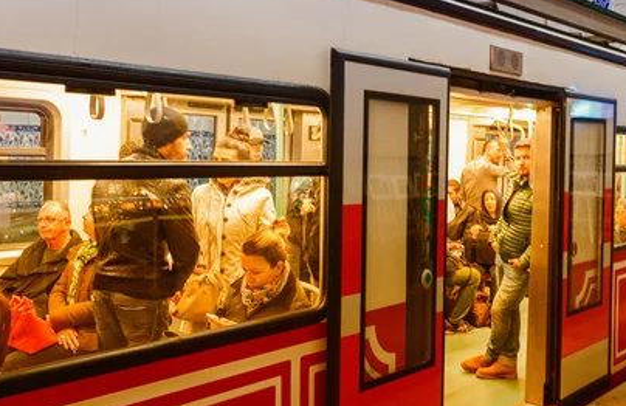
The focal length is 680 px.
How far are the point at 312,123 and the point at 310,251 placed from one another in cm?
56

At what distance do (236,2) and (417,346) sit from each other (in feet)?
6.24

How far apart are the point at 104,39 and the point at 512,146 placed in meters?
6.71

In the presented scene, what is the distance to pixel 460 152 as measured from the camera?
27.8ft

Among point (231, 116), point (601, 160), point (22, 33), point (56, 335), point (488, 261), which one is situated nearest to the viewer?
point (22, 33)

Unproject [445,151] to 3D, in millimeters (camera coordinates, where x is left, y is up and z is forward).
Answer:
(-690, 270, 3516)

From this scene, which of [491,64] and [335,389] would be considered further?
[491,64]

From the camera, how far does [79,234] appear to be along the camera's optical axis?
3.07 metres

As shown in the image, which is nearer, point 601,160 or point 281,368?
point 281,368

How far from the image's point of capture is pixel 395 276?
3.32 m

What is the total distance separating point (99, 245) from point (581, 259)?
347 centimetres

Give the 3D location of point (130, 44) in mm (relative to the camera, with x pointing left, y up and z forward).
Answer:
(599, 525, 2287)

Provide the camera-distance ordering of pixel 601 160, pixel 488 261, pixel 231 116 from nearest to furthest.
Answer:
pixel 231 116
pixel 601 160
pixel 488 261

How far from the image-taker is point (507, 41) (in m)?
3.95

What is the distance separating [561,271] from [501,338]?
0.98 meters

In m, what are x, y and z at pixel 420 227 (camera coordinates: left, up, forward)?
(-0.55, -0.12, 3.44)

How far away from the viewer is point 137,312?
2553 mm

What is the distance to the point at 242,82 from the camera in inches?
102

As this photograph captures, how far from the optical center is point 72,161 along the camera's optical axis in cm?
214

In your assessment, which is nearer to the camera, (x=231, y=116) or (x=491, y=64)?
(x=231, y=116)

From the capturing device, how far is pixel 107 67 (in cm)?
222

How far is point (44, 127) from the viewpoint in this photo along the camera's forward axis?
134 inches

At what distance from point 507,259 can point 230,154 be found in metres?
3.01
